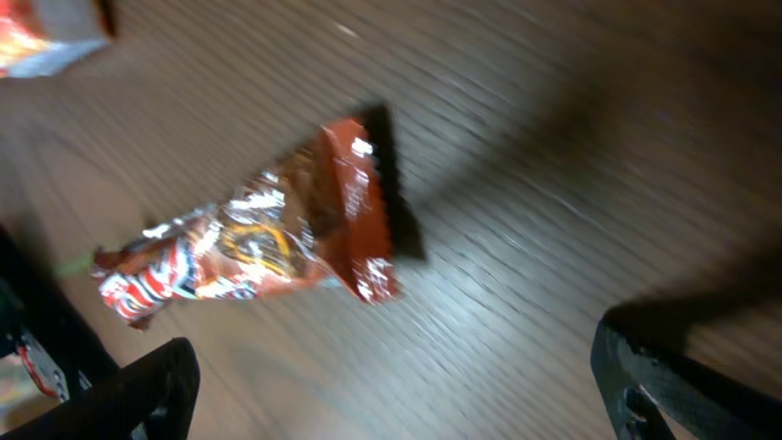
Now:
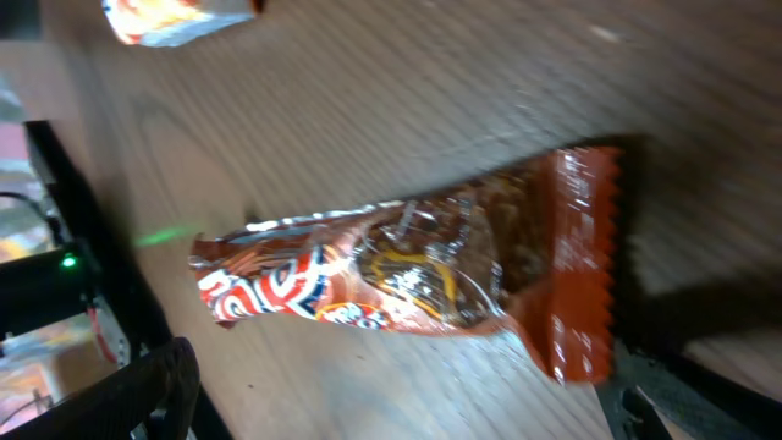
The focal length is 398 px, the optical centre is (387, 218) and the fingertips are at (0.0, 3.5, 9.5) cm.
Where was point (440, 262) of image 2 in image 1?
[272, 227]
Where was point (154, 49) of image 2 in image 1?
[31, 80]
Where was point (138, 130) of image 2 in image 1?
[35, 158]
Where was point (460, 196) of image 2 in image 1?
[272, 172]
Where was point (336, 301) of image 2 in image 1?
[208, 277]
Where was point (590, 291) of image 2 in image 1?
[373, 228]
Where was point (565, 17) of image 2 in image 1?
[323, 22]
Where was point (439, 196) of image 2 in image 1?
[259, 174]
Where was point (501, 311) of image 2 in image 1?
[315, 256]
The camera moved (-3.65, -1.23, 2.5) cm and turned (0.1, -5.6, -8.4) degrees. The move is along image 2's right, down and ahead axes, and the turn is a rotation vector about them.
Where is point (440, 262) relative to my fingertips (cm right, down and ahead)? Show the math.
Same point in image 1: (272, 227)
Lens distortion: small
Corrected for the turn = (272, 227) rotated by (-0.1, 5.6, 8.4) degrees = (313, 214)
Parallax in x = 313 - 440 = -127 px
Pixels from centre = 313 - 387 = -74 px
Depth = (focal length * move right - pixels from centre * move ahead) / parallax = (398 * (-3.65) - (-74) * 2.5) / (-127) = (-1452.7 - (-185)) / (-127) = -1267.7 / (-127) = 10.0 cm
Right of the camera = (x - centre x) * depth / focal length = (440 - 387) * 10.0 / 398 = 1.3 cm
Down from the camera = (y - centre y) * depth / focal length = (262 - 218) * 10.0 / 398 = 1.1 cm
From the fingertips = (right, down, depth) - fingertips = (1.3, 1.1, 10.0) - (0.0, 3.5, 9.5) = (1.3, -2.4, 0.5) cm
If I closed now, would that point be between the fingertips? no
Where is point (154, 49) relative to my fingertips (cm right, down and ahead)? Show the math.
Same point in image 1: (31, 80)
Lens distortion: small
Corrected for the turn = (31, 80) rotated by (-0.1, 5.6, 8.4) degrees = (117, 47)
Parallax in x = 117 - 154 = -37 px
Pixels from centre = 117 - 387 = -270 px
Depth = (focal length * move right - pixels from centre * move ahead) / parallax = (398 * (-3.65) - (-270) * 2.5) / (-37) = (-1452.7 - (-675)) / (-37) = -777.7 / (-37) = 21.0 cm
Right of the camera: about -12.5 cm
Down from the camera: about -9.0 cm
From the fingertips = (right, down, depth) - fingertips = (-12.5, -9.0, 21.0) - (0.0, 3.5, 9.5) = (-12.5, -12.5, 11.5) cm
If I closed now, would that point be between the fingertips? no
